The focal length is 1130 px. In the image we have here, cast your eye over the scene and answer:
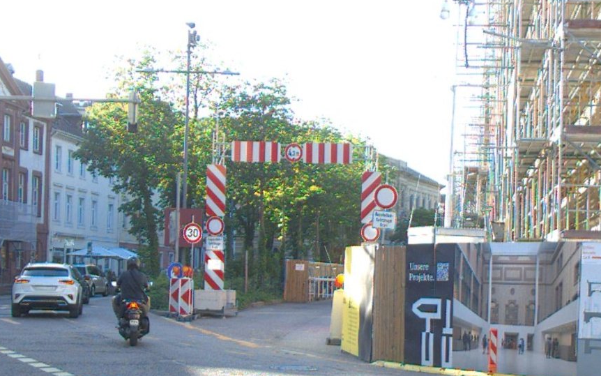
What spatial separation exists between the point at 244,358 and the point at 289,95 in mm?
36073

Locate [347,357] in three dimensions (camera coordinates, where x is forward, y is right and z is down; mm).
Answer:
(19938, 838, 2885)

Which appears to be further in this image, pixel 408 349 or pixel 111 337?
pixel 111 337

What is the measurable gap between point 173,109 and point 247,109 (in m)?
3.78

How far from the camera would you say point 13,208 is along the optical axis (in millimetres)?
64132

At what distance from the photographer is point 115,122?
52.7m

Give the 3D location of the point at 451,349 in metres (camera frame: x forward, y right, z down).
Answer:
(18.24, 2.47, 2.51)

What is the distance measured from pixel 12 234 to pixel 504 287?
50.4 meters

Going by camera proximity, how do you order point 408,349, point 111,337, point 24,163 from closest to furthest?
point 408,349, point 111,337, point 24,163

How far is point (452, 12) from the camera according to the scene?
19534 millimetres

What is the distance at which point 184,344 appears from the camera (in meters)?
22.2

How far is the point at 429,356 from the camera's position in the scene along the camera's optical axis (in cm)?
1867

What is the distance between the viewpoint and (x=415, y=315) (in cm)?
1895

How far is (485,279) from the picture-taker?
58.2ft

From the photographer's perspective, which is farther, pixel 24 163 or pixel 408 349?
pixel 24 163

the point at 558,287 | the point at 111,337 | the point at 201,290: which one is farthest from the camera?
the point at 201,290

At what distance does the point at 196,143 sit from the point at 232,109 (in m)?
2.42

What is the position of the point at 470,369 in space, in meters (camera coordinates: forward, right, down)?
(17.48, 2.68, 2.71)

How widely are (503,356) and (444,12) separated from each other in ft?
19.5

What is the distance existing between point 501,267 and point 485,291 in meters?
0.47

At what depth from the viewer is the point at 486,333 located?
1768 centimetres

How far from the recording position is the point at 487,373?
17.2m
